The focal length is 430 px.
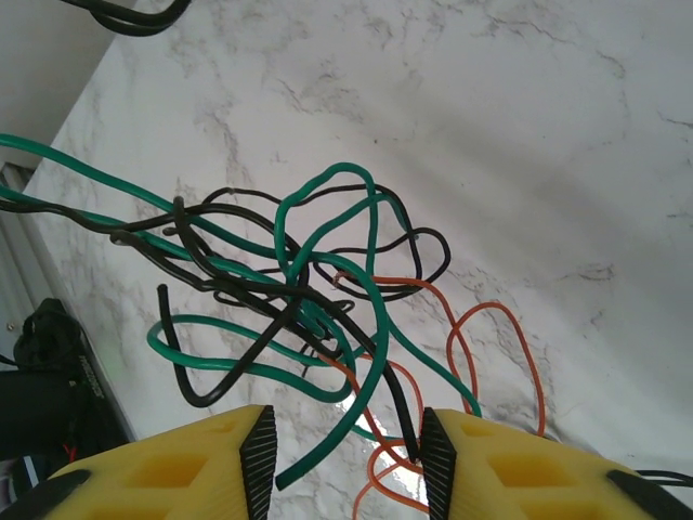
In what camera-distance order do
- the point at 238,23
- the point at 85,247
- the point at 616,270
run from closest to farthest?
the point at 616,270 < the point at 238,23 < the point at 85,247

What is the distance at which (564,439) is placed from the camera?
0.178 m

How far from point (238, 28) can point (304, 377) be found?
267mm

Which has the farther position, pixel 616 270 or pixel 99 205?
pixel 99 205

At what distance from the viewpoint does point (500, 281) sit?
20.1 cm

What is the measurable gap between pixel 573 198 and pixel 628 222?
24mm

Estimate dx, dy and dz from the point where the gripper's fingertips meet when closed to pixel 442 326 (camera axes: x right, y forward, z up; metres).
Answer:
(0.047, 0.118, 0.004)

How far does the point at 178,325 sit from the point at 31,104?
1.137 feet

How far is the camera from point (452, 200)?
0.220 metres

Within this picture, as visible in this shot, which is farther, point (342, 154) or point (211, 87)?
point (211, 87)

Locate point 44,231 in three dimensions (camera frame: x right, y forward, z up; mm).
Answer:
(-296, 416, 31)

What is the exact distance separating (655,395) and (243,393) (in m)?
0.211

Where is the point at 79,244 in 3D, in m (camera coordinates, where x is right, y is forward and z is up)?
(-0.241, 0.382, 0.017)

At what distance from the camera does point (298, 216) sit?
0.875 ft

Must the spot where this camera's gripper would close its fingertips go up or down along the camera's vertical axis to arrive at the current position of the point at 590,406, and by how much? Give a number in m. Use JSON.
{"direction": "down", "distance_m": 0.024}

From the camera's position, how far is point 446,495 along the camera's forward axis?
0.073 metres

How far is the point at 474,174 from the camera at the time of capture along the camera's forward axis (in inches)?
8.53

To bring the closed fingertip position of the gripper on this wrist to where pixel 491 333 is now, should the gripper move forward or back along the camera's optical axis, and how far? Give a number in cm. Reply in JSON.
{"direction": "forward", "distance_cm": 10.6}

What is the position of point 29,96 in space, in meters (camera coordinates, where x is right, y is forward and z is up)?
(-0.339, 0.453, 0.178)

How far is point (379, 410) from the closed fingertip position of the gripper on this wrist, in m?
0.133

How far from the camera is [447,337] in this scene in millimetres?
209

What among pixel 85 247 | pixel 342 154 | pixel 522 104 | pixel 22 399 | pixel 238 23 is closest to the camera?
pixel 522 104

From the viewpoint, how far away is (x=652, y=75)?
185mm

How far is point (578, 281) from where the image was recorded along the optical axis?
0.185 meters

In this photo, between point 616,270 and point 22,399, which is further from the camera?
point 22,399

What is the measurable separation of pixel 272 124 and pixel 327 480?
0.224 meters

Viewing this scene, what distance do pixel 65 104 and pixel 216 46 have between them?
250mm
